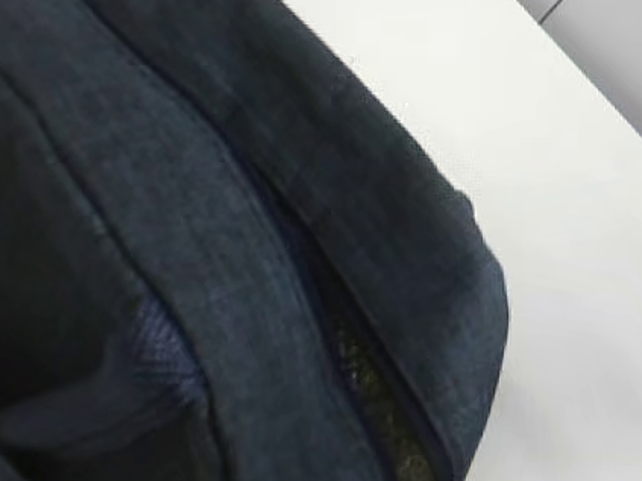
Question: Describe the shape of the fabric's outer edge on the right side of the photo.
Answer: It slants down to the right and then curves round into a blunt, rounded corner.

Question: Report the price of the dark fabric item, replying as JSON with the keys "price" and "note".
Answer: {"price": null, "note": "The price can't be told from the photo."}

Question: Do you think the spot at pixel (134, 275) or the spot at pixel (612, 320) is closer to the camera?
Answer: The spot at pixel (134, 275)

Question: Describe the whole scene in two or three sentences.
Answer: A close-up view shows dark, bluish-grey fabric with long folds or bands running diagonally through the left and middle of the photo. A pale, smooth surface lies to the right, with a thin dark line crossing the top right corner. The picture is somewhat blurry.

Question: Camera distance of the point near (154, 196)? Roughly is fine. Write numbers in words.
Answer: One hundred forty-two millimetres

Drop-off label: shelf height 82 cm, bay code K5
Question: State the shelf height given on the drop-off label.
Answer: 82 cm

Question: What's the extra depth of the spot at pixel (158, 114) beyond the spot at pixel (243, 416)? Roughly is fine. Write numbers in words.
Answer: Twenty-four millimetres

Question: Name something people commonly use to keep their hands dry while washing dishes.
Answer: Rubber gloves

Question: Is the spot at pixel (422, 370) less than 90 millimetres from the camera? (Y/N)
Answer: N

